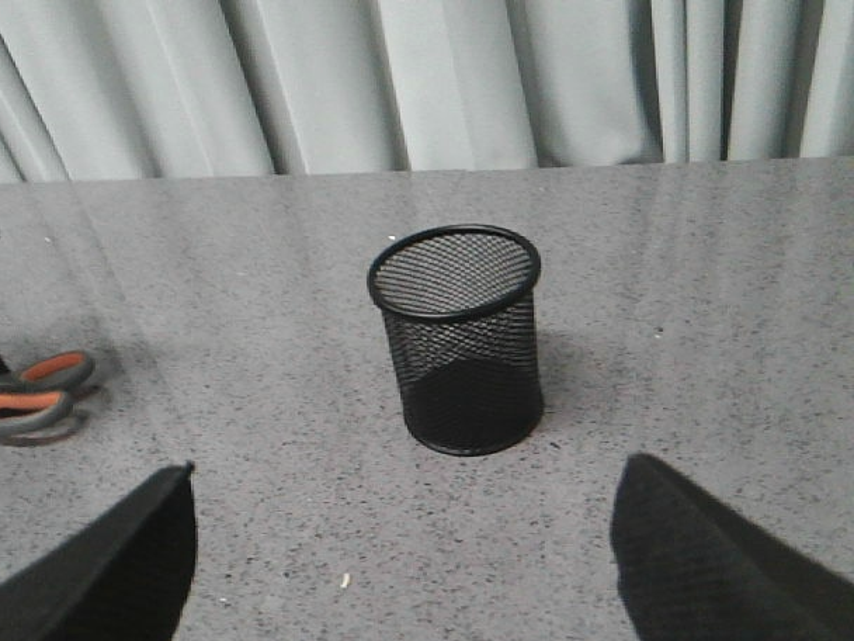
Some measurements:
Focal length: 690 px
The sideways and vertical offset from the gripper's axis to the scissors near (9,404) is 0.25 metres left and 0.13 metres down.
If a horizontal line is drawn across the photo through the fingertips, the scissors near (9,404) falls above it.
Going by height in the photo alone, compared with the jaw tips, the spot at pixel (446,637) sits lower.
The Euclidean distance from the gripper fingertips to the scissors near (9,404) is 0.41 metres.
